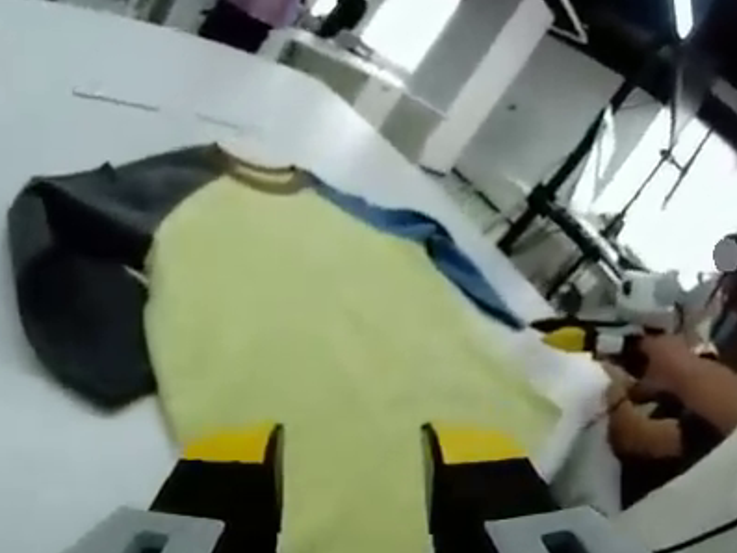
<question>Work out whether pixel (77,51) or pixel (45,56) is the more distant one.</question>
<answer>Looks like pixel (77,51).</answer>
<question>Who is nearer to the camera, pixel (247,99) or pixel (197,286)?</question>
<answer>Pixel (197,286) is the nearer one.</answer>
<question>Compared with pixel (416,351), is pixel (242,453) farther from the camera?</question>
<answer>Nope.</answer>
